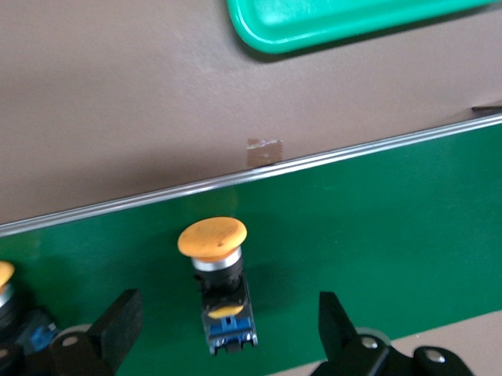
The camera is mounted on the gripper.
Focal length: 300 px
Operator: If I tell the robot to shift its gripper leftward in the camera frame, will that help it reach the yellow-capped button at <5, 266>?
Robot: yes
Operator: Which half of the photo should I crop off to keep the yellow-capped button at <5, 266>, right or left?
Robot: right
